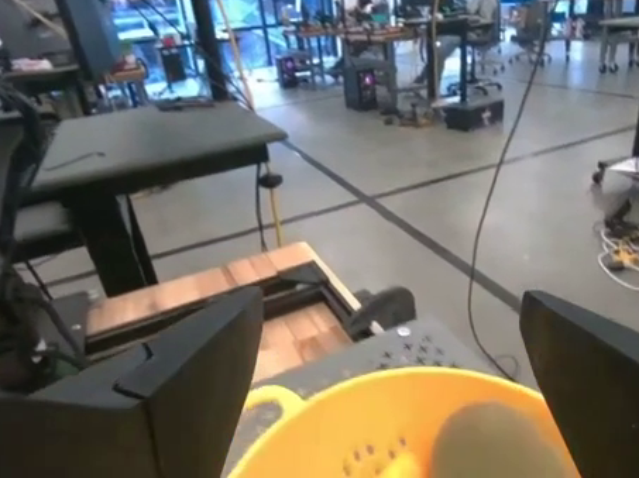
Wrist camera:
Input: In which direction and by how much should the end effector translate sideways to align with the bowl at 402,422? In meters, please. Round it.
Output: right by 0.01 meters
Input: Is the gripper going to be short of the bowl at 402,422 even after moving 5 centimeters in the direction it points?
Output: yes
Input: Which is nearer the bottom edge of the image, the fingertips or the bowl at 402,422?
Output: the bowl at 402,422
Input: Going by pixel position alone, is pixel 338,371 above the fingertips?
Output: no
